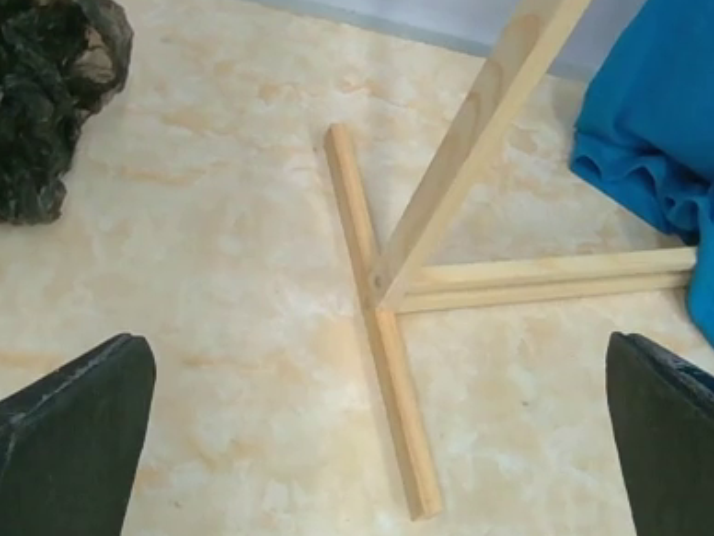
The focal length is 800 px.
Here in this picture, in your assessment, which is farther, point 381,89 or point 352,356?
point 381,89

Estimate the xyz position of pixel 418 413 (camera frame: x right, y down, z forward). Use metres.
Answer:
(0.037, 0.085, 0.471)

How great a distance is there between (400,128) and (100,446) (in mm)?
508

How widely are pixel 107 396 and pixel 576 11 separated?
0.781ft

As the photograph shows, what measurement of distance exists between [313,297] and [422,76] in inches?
9.03

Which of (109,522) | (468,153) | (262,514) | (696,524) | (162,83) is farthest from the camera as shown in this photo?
(162,83)

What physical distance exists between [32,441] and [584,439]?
0.464 meters

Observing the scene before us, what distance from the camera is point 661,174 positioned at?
24.01 inches

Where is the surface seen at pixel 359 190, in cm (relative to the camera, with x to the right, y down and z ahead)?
(0.2, -5.3, 54.4)

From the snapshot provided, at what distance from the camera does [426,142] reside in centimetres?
60.5

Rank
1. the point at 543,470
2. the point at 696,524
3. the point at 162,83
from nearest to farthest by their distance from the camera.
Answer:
the point at 696,524, the point at 543,470, the point at 162,83

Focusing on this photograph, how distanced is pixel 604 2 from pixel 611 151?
126 millimetres

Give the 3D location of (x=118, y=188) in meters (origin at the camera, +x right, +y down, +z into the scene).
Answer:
(-0.155, -0.052, 0.522)

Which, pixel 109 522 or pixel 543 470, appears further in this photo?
pixel 543 470

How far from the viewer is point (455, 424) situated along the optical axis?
1.630 ft

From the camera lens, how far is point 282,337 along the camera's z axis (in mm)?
497

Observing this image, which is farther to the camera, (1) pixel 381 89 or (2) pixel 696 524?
(1) pixel 381 89

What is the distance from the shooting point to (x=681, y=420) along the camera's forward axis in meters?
0.112

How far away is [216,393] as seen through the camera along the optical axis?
470 millimetres

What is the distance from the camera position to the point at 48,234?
493mm

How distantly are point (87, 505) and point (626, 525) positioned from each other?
444 mm

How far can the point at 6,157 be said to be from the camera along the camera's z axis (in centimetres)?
45.6

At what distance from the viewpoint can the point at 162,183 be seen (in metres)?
0.530
